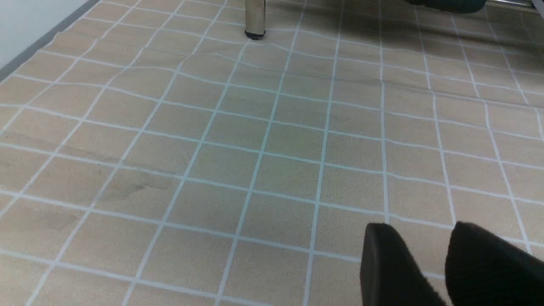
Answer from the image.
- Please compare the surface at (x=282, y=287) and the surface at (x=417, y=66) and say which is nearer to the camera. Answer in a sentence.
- Between the surface at (x=282, y=287) and the surface at (x=417, y=66), the one that comes first in depth is the surface at (x=282, y=287).
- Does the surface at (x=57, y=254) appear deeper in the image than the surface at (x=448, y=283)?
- yes
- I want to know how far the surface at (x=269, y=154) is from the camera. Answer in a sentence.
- The surface at (x=269, y=154) sits 29.8 cm from the camera.
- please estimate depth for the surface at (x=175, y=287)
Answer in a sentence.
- The distance between the lens and the surface at (x=175, y=287) is 21.7 cm.
